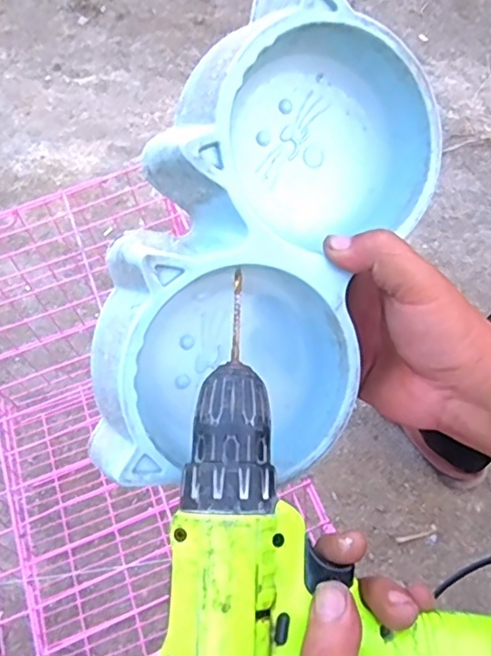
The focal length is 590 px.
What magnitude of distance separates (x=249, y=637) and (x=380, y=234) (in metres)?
0.197

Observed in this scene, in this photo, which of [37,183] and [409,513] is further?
[37,183]

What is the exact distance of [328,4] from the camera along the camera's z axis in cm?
28.4

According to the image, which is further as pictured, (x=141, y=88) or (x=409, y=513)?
(x=141, y=88)

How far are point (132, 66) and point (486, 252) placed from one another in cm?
97.8

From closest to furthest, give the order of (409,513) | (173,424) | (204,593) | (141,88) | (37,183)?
(204,593) < (173,424) < (409,513) < (37,183) < (141,88)

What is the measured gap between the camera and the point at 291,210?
0.333 metres

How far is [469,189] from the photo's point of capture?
3.887ft

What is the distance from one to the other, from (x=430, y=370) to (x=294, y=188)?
12.6cm

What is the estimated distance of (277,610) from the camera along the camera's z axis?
264 millimetres

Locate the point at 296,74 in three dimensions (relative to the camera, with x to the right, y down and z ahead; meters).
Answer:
(0.028, -0.138, 0.320)

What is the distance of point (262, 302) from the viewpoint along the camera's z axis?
33.8cm

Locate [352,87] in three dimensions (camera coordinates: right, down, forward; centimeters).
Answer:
(6.0, -13.5, 32.8)

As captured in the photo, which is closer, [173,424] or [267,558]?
[267,558]

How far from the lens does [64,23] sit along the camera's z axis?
162.8 centimetres

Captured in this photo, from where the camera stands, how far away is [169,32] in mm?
1566

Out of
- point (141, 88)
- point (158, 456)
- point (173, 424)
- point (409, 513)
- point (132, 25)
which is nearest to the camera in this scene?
point (158, 456)

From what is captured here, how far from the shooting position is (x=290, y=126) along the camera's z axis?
0.326 meters

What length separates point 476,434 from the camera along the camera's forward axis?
314mm

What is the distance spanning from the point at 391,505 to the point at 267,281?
0.648 m

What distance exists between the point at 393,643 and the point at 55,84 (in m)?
1.520

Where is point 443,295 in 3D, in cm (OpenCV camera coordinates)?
(10.1, -1.6, 29.5)

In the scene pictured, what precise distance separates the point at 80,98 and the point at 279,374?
130.3cm
